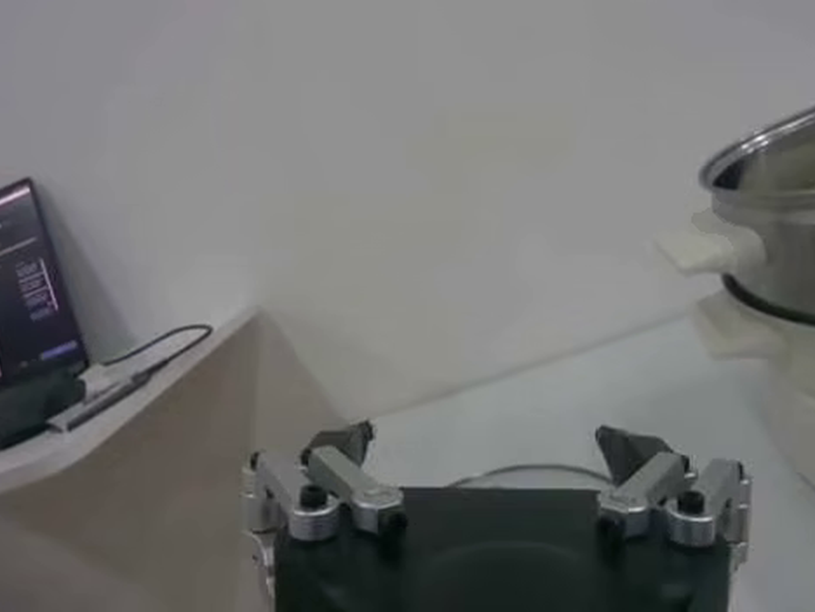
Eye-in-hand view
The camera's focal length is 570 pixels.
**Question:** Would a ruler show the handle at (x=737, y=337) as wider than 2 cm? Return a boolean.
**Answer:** true

